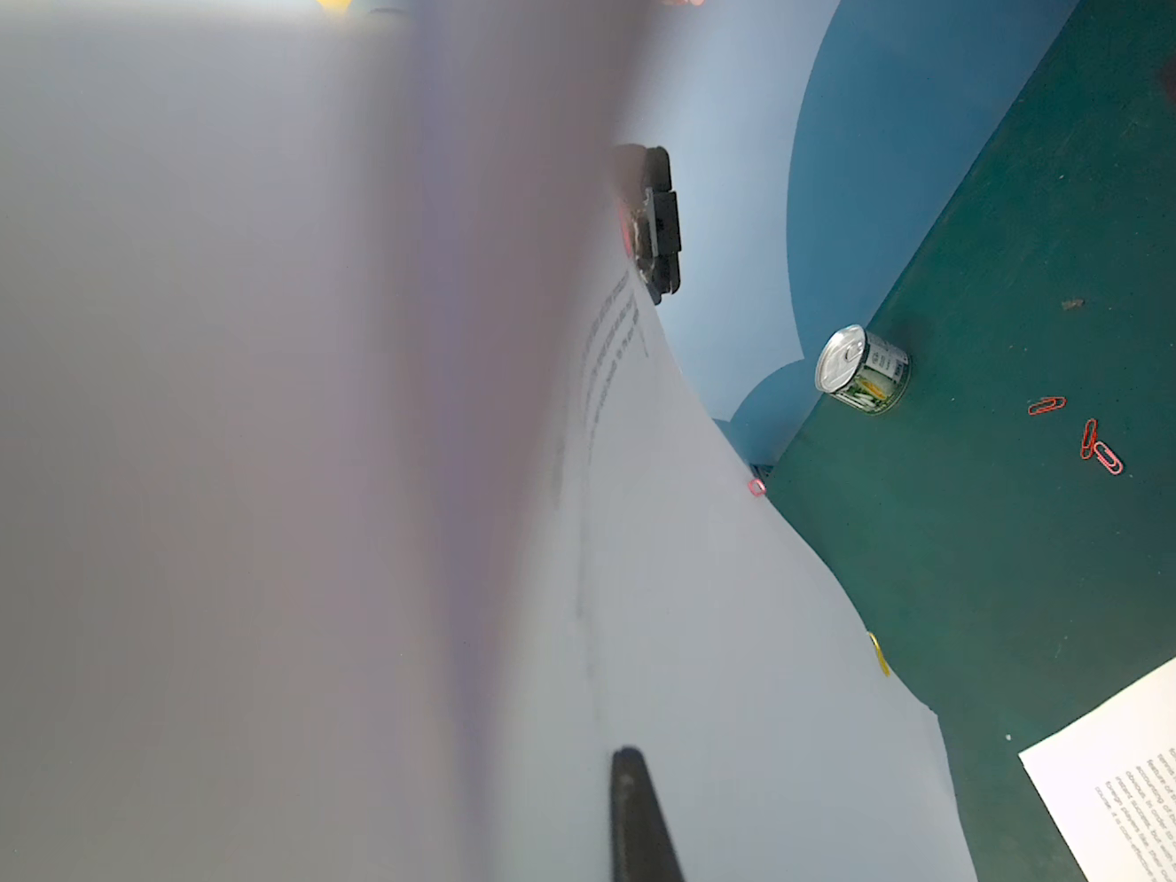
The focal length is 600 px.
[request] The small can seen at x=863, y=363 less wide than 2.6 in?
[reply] nope
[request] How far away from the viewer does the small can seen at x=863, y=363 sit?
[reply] 61.9 cm
